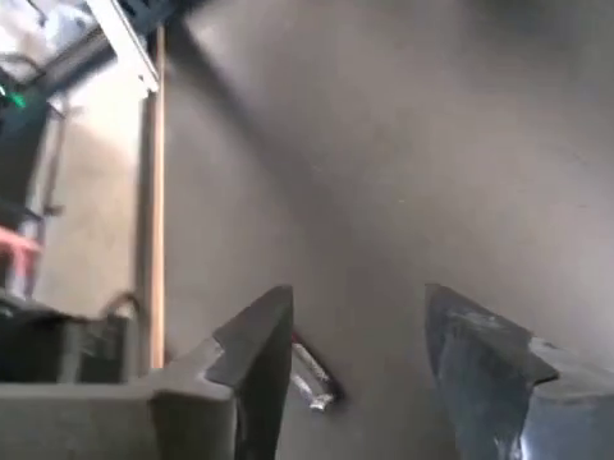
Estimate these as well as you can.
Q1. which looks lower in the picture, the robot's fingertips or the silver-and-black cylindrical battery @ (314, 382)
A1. The silver-and-black cylindrical battery @ (314, 382) is lower in the picture.

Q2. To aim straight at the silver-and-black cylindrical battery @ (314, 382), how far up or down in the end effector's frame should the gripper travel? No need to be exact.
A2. In the gripper frame, the vertical correction needed to align with the silver-and-black cylindrical battery @ (314, 382) is 0.08 m down.

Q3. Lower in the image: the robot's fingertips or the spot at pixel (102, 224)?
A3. In the image, the robot's fingertips appear lower than the spot at pixel (102, 224).

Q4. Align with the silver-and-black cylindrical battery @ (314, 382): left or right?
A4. With the gripper as reference, the silver-and-black cylindrical battery @ (314, 382) sits to the left.

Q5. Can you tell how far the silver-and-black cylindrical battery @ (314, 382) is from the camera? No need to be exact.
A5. The silver-and-black cylindrical battery @ (314, 382) sits 0.19 m from the camera.

